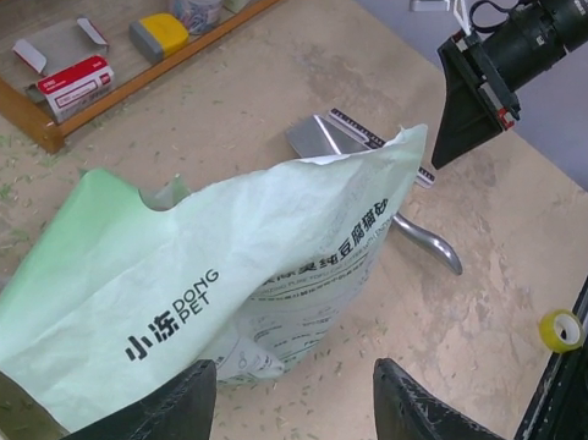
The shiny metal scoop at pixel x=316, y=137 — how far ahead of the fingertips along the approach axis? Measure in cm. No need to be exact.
39 cm

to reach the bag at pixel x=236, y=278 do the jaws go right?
No

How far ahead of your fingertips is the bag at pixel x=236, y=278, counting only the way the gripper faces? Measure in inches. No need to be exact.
4 in

